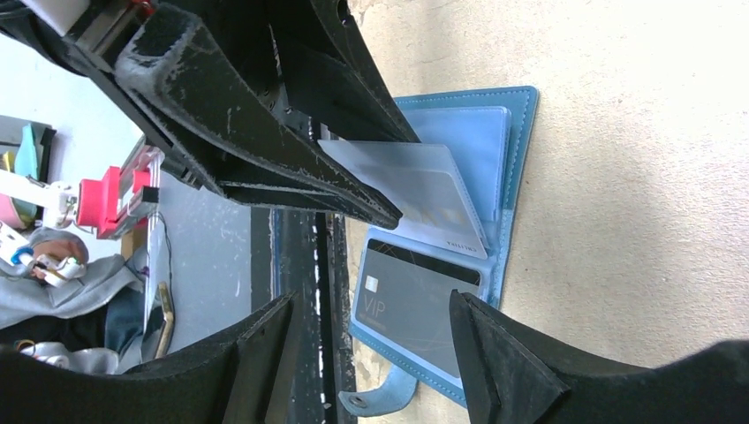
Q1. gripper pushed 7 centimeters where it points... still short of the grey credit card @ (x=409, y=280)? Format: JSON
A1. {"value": false}

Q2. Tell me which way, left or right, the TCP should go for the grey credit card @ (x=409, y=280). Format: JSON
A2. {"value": "right"}

